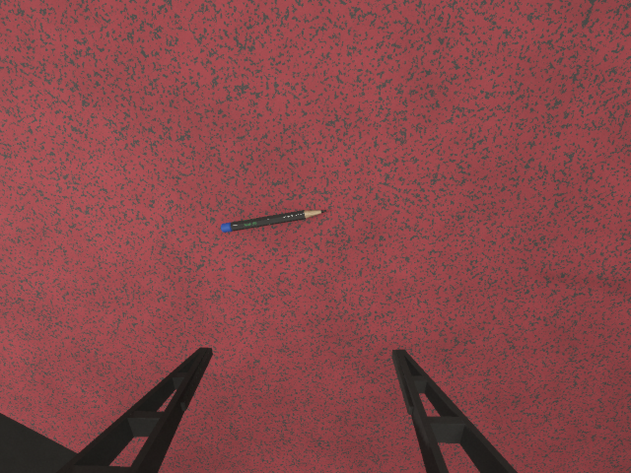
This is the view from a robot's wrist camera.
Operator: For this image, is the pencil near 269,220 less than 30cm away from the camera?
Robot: yes
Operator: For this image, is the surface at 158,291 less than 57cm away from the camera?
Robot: yes
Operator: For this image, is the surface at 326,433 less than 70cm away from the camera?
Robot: yes
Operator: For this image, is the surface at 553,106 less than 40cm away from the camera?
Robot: yes
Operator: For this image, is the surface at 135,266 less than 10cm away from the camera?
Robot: no
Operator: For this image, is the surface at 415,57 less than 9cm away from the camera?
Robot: no
